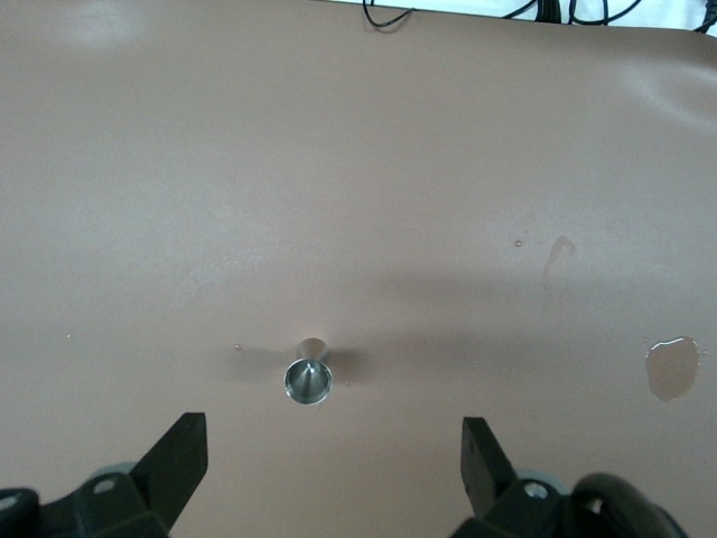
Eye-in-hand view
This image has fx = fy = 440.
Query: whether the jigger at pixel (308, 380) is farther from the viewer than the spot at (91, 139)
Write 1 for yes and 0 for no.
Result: 0
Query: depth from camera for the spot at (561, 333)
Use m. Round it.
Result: Depth: 0.57 meters.
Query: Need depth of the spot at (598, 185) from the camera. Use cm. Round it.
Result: The depth is 56 centimeters.
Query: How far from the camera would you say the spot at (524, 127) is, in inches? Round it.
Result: It's 22 inches away.
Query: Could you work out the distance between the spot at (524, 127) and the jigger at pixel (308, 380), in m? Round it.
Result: Somewhere around 0.41 meters.
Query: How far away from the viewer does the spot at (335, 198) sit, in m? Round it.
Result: Looks like 0.54 meters.
